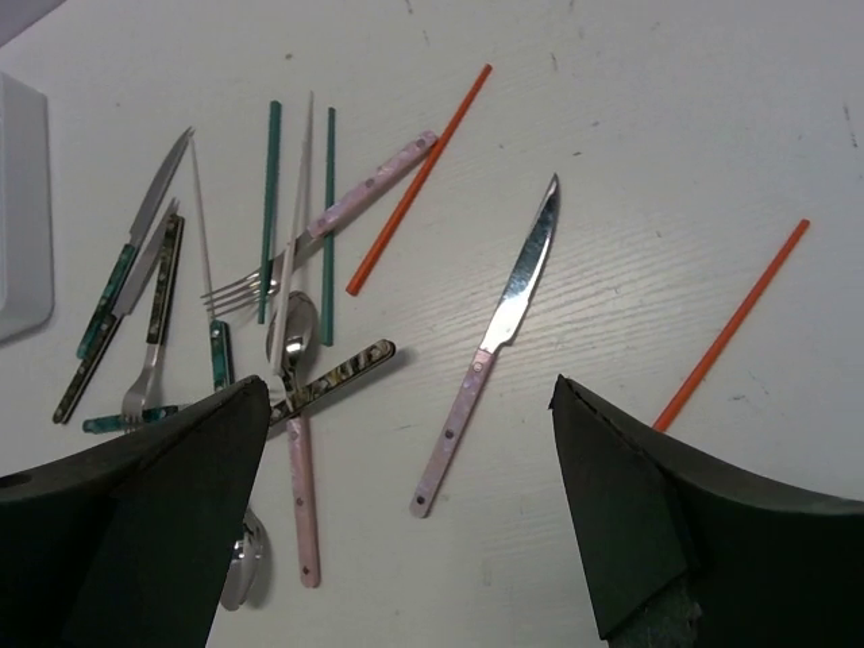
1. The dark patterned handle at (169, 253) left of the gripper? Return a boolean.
True
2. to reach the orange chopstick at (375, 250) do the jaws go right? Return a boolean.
False
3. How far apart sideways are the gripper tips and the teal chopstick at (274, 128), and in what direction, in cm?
12.5 centimetres to the left.
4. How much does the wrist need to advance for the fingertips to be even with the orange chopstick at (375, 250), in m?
0.202 metres.
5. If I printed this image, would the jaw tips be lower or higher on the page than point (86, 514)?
Higher.
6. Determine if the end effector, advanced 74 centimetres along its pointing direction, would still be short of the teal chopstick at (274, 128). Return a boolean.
False
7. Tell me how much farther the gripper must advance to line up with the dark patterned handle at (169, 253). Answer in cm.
25.6 centimetres.
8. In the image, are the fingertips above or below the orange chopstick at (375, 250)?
Below.
